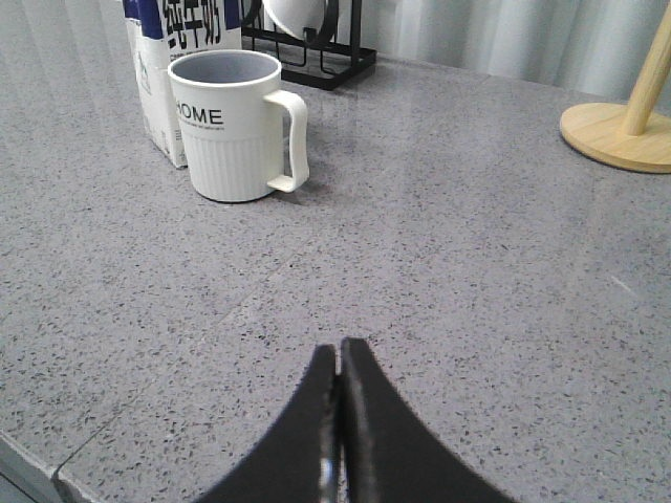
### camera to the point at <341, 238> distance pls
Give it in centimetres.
36.1 cm

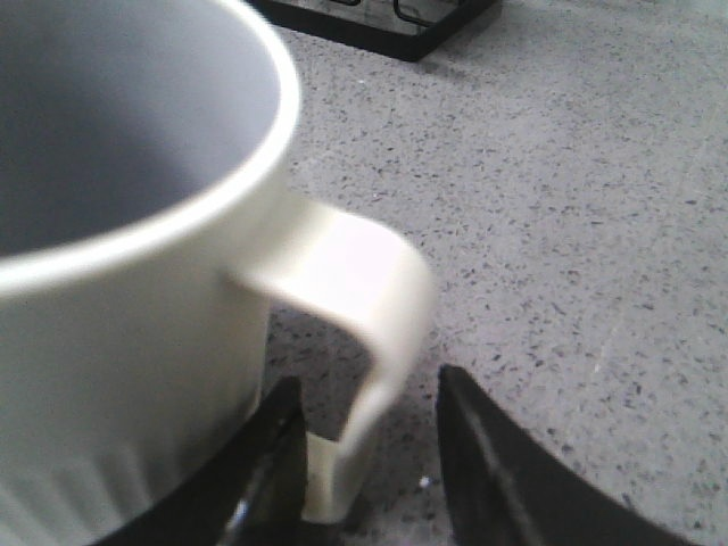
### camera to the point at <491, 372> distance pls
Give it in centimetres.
15.3 cm

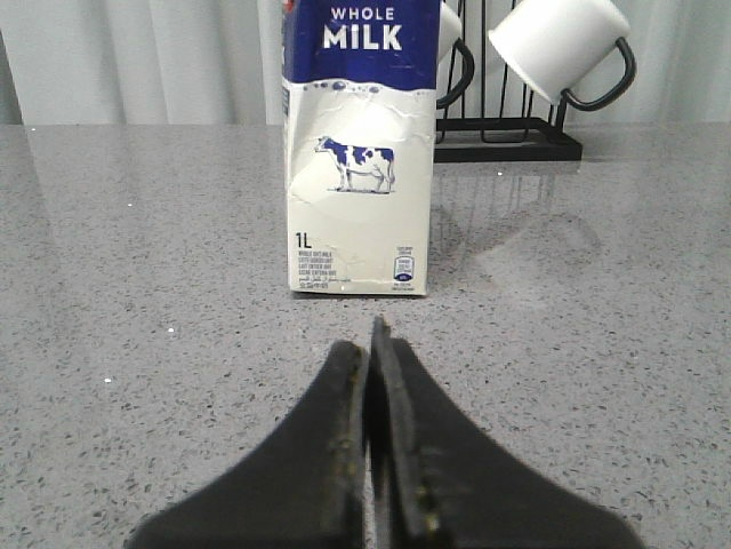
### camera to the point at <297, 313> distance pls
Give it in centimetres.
28.8 cm

